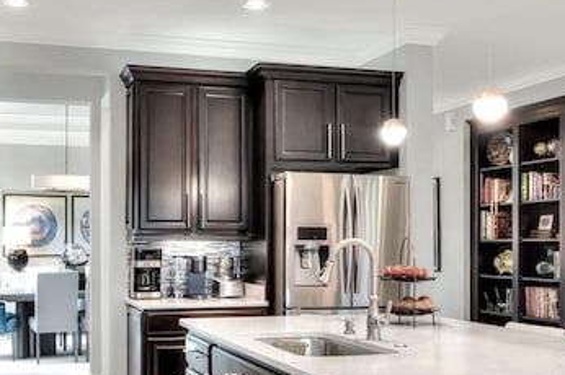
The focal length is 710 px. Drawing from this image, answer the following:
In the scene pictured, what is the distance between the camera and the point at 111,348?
510 centimetres

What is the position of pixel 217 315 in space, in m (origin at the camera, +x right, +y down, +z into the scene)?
(-0.44, 0.87, 4.79)

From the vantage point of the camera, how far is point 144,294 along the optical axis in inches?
203

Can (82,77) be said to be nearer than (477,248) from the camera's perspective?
Yes

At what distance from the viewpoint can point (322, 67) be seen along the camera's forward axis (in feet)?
17.1

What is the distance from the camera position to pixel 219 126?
5.18 meters

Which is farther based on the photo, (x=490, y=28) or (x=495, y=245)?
(x=495, y=245)

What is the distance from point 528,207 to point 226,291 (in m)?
3.24

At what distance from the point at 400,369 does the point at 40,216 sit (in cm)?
803

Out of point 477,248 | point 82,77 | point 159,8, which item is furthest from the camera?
point 477,248

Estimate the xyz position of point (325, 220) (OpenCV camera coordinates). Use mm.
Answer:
(285, 230, 4881)

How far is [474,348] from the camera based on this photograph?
8.96ft

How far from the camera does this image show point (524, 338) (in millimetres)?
3066

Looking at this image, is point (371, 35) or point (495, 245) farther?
point (495, 245)

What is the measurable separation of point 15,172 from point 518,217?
6289 millimetres

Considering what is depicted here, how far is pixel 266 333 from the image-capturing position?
2.99m

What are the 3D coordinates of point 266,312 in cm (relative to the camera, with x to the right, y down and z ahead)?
(-11, 87, 491)

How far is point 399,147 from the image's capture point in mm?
5388

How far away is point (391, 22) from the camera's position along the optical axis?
5.10 m

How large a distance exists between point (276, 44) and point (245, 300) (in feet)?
6.49

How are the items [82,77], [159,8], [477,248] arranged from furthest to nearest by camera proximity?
[477,248]
[82,77]
[159,8]

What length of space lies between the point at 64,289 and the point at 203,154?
2.87 m

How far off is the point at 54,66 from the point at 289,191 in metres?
1.98
